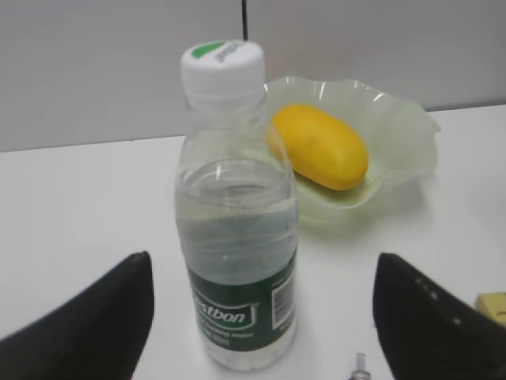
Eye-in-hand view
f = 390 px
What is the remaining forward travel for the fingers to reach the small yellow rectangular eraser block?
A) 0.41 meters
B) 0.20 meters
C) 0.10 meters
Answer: C
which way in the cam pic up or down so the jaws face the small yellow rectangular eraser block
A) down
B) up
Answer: A
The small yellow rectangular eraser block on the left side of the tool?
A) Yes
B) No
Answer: B
